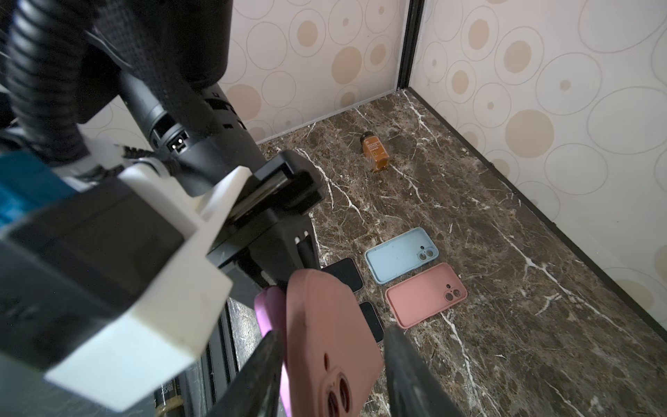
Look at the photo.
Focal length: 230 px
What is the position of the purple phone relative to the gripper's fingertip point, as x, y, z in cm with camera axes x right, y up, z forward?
[-3.2, 0.4, 2.8]
